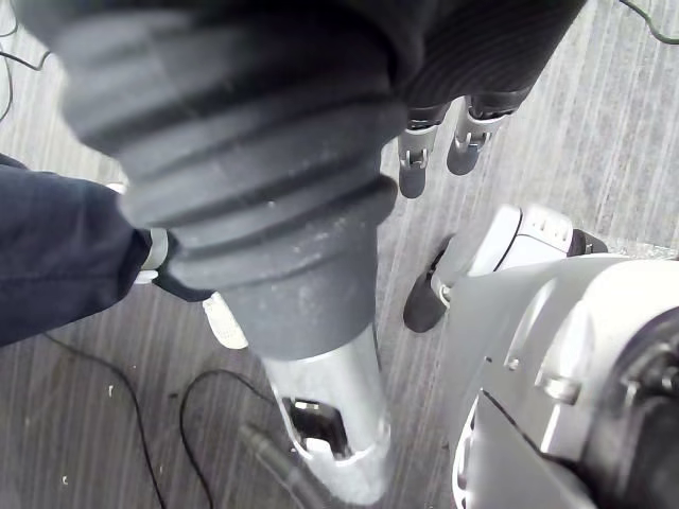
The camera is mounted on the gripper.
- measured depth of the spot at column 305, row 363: 64 millimeters.
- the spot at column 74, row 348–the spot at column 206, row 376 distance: 383 millimeters.
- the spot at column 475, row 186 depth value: 571 millimeters.
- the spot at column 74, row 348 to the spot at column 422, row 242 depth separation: 203 millimeters.
